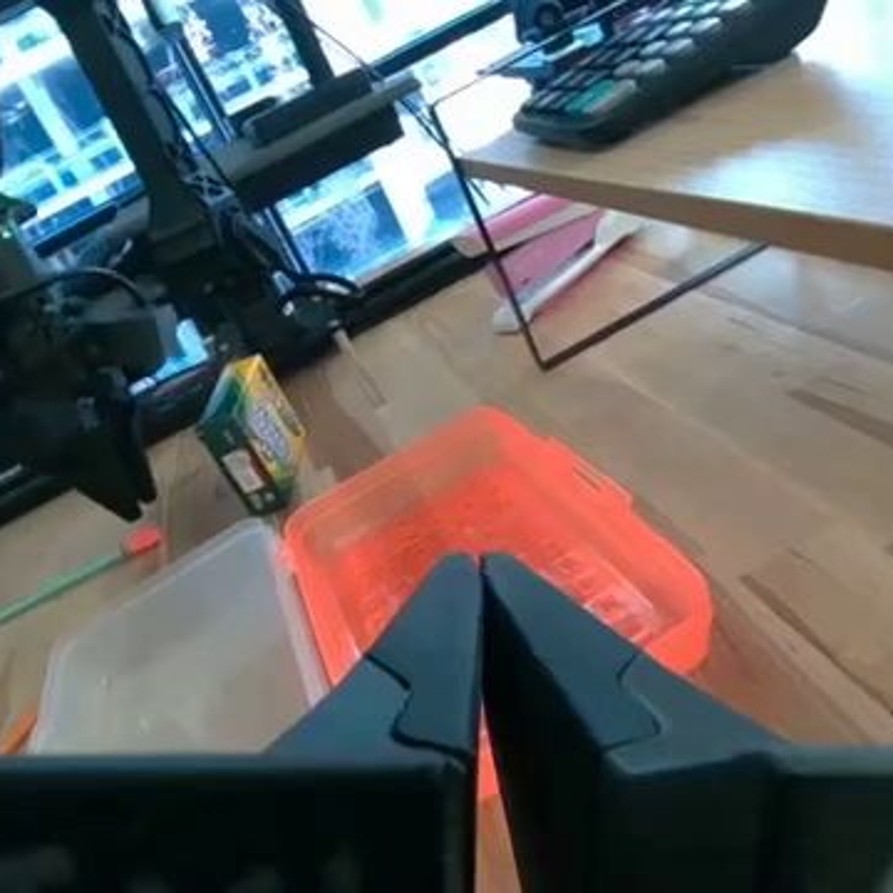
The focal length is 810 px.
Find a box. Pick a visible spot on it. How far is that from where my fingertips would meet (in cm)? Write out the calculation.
Where the fingertips would meet: pixel (487, 586), depth ≈ 10.9 cm
Box: pixel (249, 430), depth ≈ 51.3 cm
Ahead = object depth - fingertip depth = 51.3 - 10.9 = 40.4 cm
Right of the fingertips ≈ -11.2 cm
Down from the fingertips ≈ -3.0 cm
Total distance = √(ahead² + right² + down²) = √(40.4² + (-11.2)² + (-3.0)²) = 42.0 cm
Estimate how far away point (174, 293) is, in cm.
68.7
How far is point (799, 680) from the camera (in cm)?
26.7
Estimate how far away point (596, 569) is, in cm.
35.1
